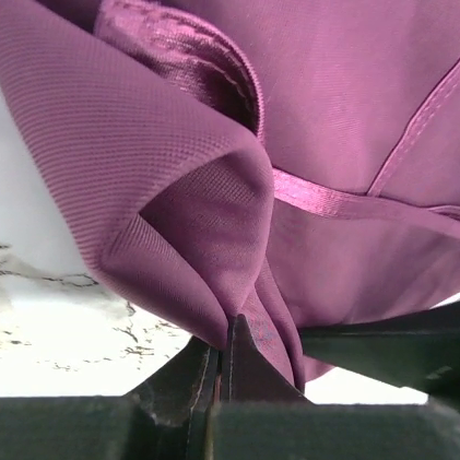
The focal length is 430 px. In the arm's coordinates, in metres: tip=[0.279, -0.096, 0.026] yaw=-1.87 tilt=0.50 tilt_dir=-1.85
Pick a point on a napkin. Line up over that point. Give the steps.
Napkin: pixel (362, 131)
Spot straight below the gripper: (206, 289)
Error right in the picture ≈ 0.062 m
Error up in the picture ≈ 0.047 m
Picture right, in the arm's axes = (cos(yaw), sin(yaw)) = (cos(-1.87), sin(-1.87)) = (-0.295, -0.956)
Picture up, in the arm's axes = (-sin(yaw), cos(yaw)) = (0.956, -0.295)
Move = error right × picture right + error up × picture up = 0.062 × (-0.295, -0.956) + 0.047 × (0.956, -0.295) = (0.027, -0.073) m
Goal = tip + move = (0.279, -0.096) + (0.027, -0.073) = (0.306, -0.169) m
Length of the move = √(0.027² + (-0.073)²) = 0.078 m
Lined up before moving (within 0.02 m)? 0.078 ≥ 0.02, so no
